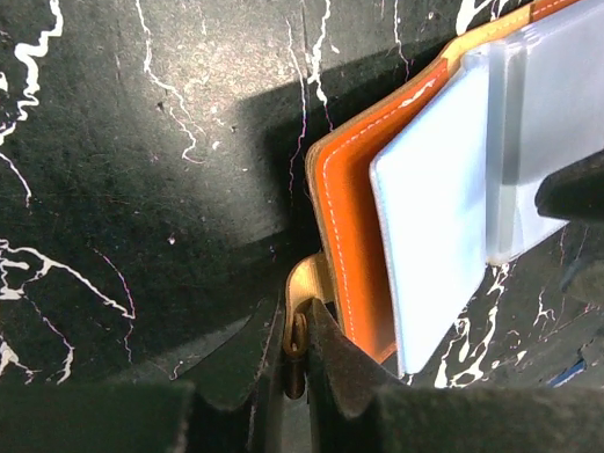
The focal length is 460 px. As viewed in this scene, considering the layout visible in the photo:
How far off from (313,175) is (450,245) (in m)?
0.07

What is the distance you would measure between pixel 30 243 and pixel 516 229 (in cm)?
16.5

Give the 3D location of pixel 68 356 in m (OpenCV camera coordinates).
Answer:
(-0.066, 0.037, 0.126)

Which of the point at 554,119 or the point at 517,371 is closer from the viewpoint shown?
the point at 554,119

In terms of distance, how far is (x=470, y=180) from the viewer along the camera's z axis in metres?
0.15

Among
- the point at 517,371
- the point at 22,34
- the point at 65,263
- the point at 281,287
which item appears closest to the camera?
the point at 22,34

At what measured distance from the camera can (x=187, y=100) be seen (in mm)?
111

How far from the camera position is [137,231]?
0.12 m

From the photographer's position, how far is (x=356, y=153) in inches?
4.40

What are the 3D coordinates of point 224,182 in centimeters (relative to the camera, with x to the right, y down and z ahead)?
(-2.1, -1.2, 12.6)

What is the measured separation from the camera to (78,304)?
12.1cm

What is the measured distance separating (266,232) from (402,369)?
0.07m

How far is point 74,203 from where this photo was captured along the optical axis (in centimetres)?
10.9

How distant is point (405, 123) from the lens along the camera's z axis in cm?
12.0

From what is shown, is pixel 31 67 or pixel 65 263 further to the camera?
pixel 65 263

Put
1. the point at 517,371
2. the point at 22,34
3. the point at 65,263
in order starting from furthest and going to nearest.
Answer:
the point at 517,371 > the point at 65,263 > the point at 22,34

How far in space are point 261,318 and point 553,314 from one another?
232 mm

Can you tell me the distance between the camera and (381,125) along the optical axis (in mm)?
114

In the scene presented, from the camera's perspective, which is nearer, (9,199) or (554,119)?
(9,199)

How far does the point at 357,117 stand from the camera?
11.4 cm

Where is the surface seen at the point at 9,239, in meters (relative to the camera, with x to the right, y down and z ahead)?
(-0.068, 0.003, 0.105)

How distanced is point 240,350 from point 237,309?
0.06 meters

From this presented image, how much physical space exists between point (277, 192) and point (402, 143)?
0.04 meters
